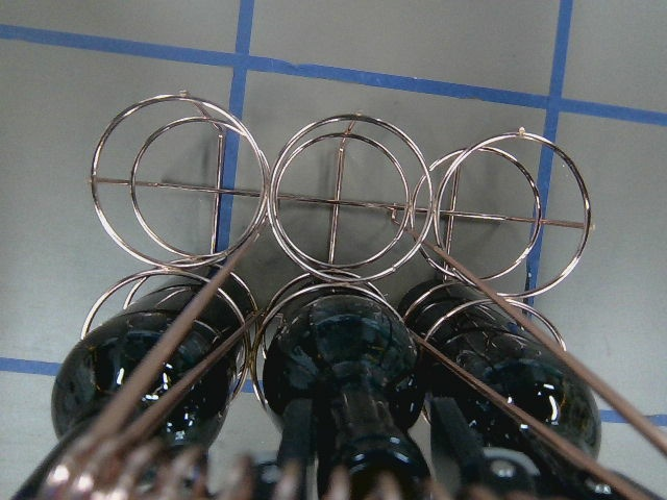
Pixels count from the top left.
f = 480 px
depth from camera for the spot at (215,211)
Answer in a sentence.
From the lens, the spot at (215,211) is about 34.9 centimeters away.
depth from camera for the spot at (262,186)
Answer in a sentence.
From the lens, the spot at (262,186) is about 34.9 centimeters away.
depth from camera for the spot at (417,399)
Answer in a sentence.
From the lens, the spot at (417,399) is about 20.3 centimeters away.
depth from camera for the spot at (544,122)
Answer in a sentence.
From the lens, the spot at (544,122) is about 36.1 centimeters away.
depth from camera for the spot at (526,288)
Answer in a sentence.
From the lens, the spot at (526,288) is about 37.0 centimeters away.
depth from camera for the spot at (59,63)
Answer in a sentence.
From the lens, the spot at (59,63) is about 33.6 centimeters away.
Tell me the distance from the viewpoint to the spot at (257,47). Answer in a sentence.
The z-distance from the camera to the spot at (257,47) is 34.4 centimeters.
